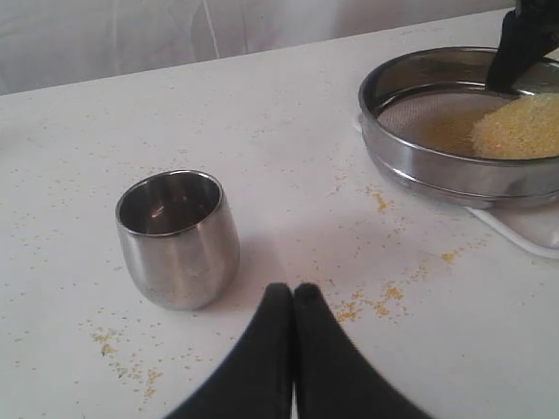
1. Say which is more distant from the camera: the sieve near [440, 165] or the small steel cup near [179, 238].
The sieve
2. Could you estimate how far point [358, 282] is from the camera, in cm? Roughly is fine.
About 32 centimeters
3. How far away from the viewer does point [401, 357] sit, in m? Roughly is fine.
About 0.28 meters
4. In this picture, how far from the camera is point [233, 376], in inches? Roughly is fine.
About 3 inches
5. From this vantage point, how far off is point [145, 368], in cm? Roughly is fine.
About 28 centimeters
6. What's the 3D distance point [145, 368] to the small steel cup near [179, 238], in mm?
About 83 millimeters
